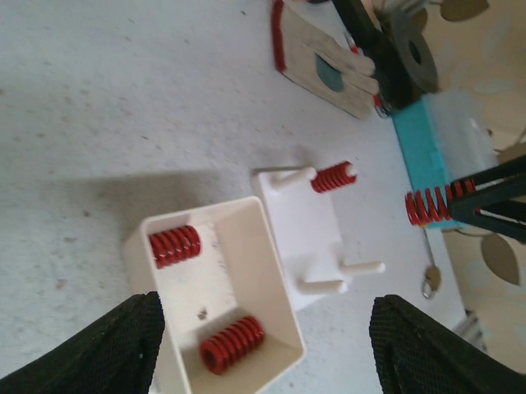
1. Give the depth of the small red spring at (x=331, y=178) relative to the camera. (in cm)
About 40 cm.
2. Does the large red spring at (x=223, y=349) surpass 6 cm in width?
No.
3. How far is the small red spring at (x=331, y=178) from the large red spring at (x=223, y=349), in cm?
About 23 cm.
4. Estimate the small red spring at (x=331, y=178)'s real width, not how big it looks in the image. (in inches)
About 1 in.
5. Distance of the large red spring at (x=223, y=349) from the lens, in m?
About 0.27 m.
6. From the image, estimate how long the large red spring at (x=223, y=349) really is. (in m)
About 0.06 m.
